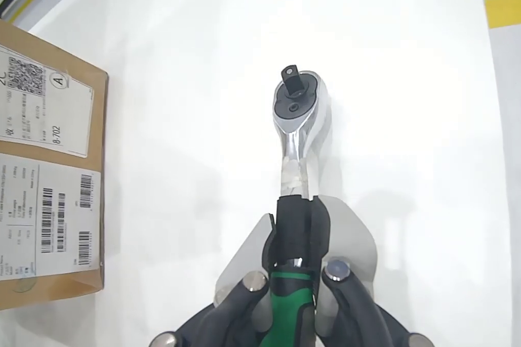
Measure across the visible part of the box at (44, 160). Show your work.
Real size ≈ 23.7 cm
Edges: (44, 41), (44, 301)
Size in pixels = 301 - 41 = 260 px
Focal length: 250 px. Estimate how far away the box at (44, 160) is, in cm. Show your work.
Depth = focal length · real size / size in pixels = 250 · 23.7 / 260 = 22.8 cm
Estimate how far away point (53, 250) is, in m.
0.23
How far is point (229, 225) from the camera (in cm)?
20.3
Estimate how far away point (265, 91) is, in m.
0.19
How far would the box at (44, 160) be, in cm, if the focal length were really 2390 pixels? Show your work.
Depth = focal length · real size / size in pixels = 2390 · 23.7 / 260 = 217.9 cm
